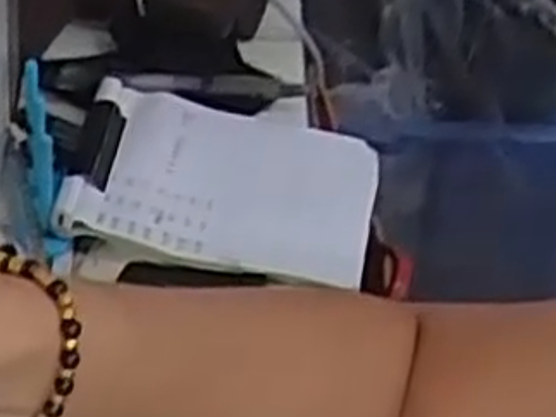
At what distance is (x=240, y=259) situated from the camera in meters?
0.519

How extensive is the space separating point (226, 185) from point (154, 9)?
0.406 feet

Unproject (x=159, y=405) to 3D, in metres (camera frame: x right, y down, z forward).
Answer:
(-0.034, 0.056, 0.318)

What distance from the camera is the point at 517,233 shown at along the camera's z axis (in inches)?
33.69

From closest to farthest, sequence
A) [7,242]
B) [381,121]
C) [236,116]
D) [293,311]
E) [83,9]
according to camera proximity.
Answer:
[293,311] < [7,242] < [236,116] < [83,9] < [381,121]

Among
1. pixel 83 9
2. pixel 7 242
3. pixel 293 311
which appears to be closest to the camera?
pixel 293 311

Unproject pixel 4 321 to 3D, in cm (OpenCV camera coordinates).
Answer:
(-6.6, 2.7, 26.9)

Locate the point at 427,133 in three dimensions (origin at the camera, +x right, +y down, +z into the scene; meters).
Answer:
(0.106, -0.053, 0.836)

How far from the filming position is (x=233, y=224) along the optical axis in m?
0.534

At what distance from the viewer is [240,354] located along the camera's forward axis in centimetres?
33.7

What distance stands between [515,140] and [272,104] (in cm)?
29.7

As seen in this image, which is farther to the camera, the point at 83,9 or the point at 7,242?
the point at 83,9

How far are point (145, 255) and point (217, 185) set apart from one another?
0.054m

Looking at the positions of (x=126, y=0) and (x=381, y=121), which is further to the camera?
(x=381, y=121)

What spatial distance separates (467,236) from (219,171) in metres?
0.358

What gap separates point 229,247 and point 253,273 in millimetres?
18

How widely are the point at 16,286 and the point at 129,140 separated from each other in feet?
0.903

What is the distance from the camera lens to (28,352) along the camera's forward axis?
268 mm

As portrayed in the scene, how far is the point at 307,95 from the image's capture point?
58.7 cm

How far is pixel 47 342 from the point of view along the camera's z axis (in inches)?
10.78

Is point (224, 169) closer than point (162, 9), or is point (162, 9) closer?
point (224, 169)

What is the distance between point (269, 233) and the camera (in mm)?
532

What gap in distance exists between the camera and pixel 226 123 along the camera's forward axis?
0.579m
